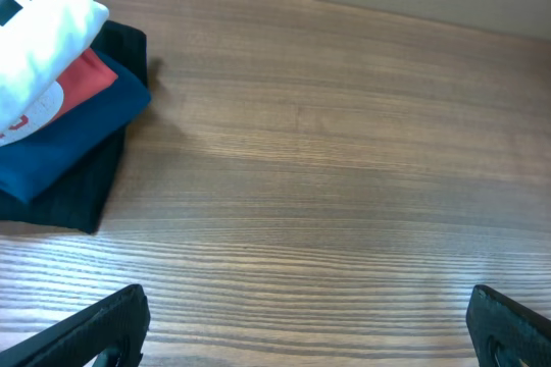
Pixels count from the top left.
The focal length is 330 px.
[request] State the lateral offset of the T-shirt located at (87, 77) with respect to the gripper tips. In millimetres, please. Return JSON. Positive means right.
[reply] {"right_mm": -208}
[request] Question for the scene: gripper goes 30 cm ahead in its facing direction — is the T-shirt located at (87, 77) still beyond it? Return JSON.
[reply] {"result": false}
